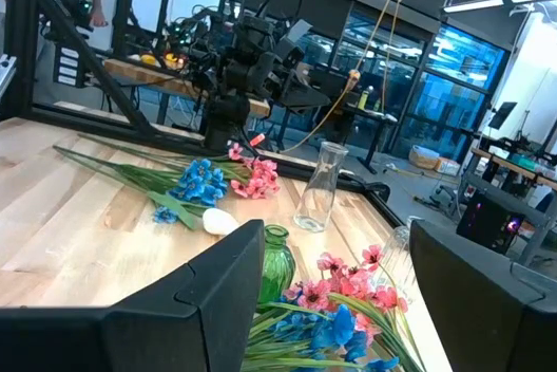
<question>If a plate must go to the left of both the green vase at (x=279, y=260) and the blue blossom at (x=164, y=215) in the image, which one must it go beside, the blue blossom at (x=164, y=215) or the green vase at (x=279, y=260)?</question>
<answer>the blue blossom</answer>
<question>If the green vase at (x=279, y=260) were in the middle of the frame, which direction, right or left, would the camera turn to put the blue blossom at (x=164, y=215) there instead?</question>
<answer>left</answer>
